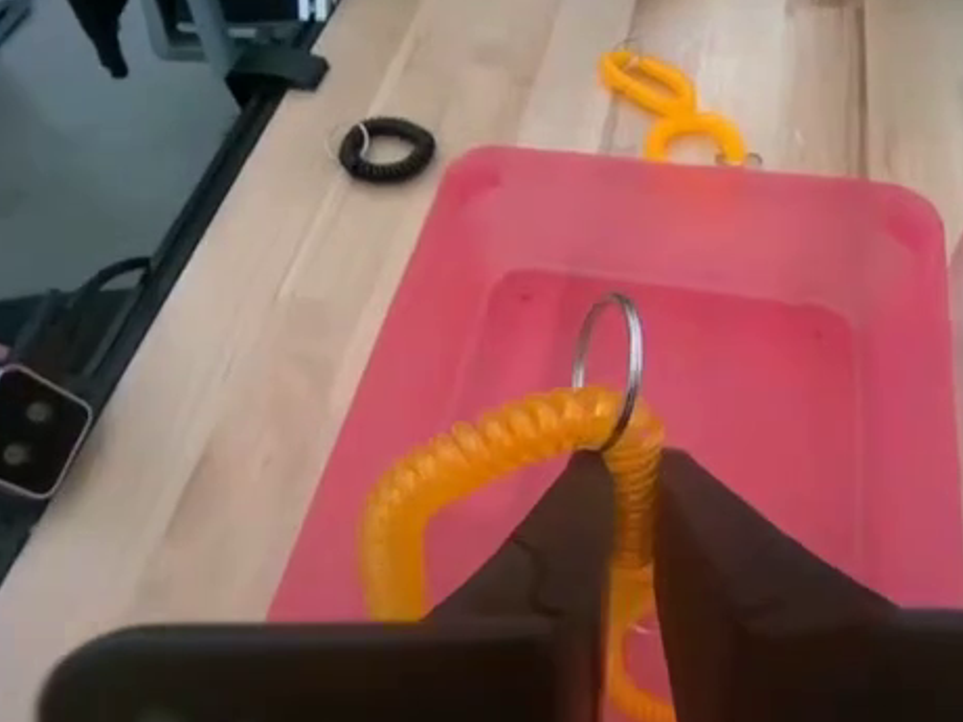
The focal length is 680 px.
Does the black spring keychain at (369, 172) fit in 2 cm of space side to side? No
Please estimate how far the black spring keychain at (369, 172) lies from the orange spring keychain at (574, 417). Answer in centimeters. 29.9 cm
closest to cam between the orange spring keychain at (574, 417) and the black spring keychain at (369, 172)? The orange spring keychain
